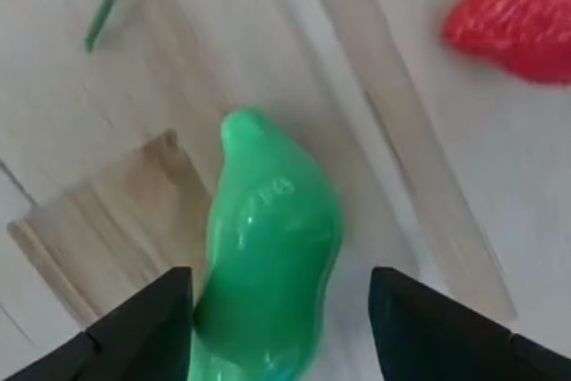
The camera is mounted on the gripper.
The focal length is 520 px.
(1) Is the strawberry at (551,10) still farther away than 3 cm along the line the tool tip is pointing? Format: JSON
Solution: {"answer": false}
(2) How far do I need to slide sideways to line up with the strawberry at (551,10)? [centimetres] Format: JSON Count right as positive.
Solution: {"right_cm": 5.4}
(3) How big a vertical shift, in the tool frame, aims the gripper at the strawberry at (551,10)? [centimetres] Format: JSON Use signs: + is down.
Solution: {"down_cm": -5.7}
